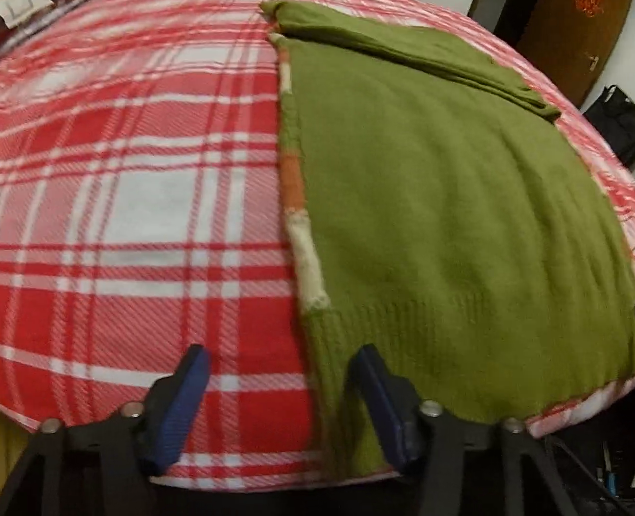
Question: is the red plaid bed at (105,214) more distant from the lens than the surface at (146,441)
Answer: Yes.

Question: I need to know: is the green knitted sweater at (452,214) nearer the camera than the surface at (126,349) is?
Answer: No.

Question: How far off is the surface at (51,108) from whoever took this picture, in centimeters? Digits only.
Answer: 14.7

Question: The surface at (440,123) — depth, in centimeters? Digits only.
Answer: 19.7

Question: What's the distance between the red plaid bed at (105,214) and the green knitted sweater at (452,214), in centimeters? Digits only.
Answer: 18.4

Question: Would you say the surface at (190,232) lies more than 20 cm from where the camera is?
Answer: No.

